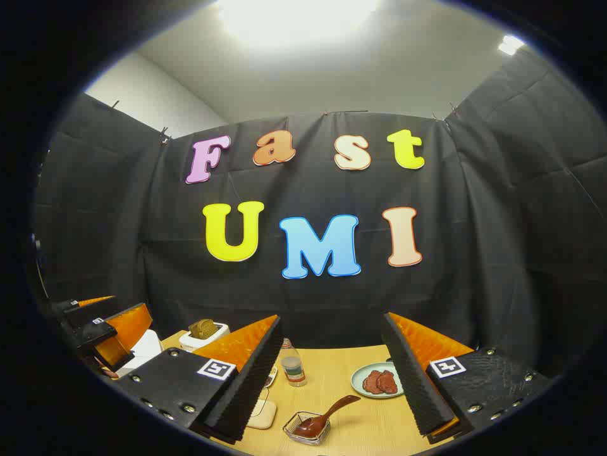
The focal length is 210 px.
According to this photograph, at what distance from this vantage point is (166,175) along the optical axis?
968mm

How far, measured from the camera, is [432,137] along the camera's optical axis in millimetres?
895

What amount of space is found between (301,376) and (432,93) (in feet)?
9.089

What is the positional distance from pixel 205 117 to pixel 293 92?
3.670 feet

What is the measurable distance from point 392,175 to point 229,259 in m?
0.960

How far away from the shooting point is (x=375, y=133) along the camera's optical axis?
97.9cm

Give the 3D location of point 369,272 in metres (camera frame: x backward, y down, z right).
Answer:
(-0.883, 0.236, 0.303)

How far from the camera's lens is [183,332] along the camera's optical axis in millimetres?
852

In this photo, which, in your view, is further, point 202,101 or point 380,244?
point 202,101

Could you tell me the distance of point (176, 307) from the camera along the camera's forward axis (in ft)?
2.910

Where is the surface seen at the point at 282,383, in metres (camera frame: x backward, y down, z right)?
(-0.460, 0.551, -0.092)

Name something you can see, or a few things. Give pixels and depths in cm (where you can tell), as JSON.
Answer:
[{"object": "pale green plate", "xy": [361, 379], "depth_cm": 43.2}, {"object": "glass jar", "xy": [292, 369]}, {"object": "white toaster", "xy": [192, 342], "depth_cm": 49.7}, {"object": "brown wooden spoon", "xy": [319, 422]}]

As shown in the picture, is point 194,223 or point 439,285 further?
point 194,223

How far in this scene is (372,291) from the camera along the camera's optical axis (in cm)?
86.6

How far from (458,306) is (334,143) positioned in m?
1.179

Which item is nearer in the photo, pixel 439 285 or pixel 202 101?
pixel 439 285

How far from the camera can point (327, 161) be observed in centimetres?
98.2

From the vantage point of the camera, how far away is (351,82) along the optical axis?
1577 mm
